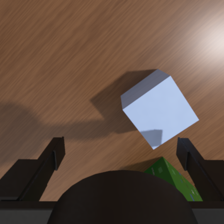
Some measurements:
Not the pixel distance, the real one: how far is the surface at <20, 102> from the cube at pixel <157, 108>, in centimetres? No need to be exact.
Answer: 17 cm.
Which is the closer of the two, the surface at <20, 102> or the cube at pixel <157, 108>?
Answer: The cube at pixel <157, 108>.
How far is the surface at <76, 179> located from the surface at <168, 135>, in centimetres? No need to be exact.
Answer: 15 cm.
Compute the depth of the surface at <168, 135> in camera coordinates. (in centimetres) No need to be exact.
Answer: 20 cm.
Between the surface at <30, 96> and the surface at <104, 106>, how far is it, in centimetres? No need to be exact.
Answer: 9 cm.
